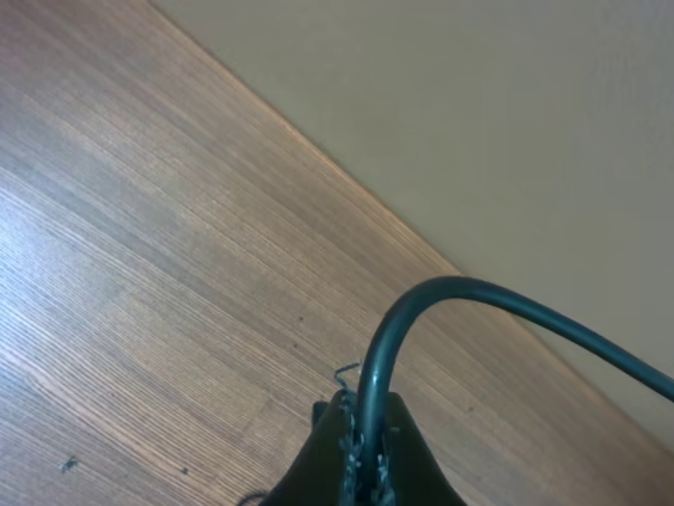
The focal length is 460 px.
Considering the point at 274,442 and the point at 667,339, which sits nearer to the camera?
the point at 274,442

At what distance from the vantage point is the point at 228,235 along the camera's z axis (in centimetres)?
48.3

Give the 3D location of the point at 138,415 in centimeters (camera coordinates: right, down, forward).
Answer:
(-16.2, 13.3, 38.4)

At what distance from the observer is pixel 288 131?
575 millimetres

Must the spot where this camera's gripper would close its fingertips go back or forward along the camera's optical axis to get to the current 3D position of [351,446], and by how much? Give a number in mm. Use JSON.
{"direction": "back", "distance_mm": 21}

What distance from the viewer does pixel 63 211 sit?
42.4 cm

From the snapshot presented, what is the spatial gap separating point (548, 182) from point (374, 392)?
0.440m

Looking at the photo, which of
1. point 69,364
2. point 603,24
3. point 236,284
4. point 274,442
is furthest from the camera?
point 236,284

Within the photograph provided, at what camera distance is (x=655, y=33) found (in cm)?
32.6

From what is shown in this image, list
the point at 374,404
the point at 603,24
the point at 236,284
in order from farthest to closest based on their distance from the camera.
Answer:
1. the point at 236,284
2. the point at 603,24
3. the point at 374,404

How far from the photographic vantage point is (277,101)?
0.568 metres

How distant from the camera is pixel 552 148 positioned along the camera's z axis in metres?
0.429

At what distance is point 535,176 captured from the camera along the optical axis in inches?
18.05

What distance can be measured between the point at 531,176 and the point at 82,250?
436mm

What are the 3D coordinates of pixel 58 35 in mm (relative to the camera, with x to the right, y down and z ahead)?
(-288, -225, 491)

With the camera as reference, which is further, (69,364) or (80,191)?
(80,191)

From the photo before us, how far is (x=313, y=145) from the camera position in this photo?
0.584m

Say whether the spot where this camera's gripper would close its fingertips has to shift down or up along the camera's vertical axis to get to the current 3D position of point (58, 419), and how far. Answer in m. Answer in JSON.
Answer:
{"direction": "down", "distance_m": 0.093}

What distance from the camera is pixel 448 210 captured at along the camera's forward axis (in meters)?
0.549

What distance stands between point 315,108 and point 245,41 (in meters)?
0.108

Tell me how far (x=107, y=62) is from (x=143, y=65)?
0.118 feet

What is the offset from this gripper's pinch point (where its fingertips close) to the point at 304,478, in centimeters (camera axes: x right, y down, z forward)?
(-1.1, -0.4, -3.4)

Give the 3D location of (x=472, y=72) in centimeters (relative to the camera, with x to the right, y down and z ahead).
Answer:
(12.8, -17.0, 41.9)

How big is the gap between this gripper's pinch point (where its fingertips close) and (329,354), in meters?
0.389

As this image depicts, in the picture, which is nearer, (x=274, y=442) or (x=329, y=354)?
(x=274, y=442)

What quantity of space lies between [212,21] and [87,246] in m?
0.295

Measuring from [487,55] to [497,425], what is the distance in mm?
412
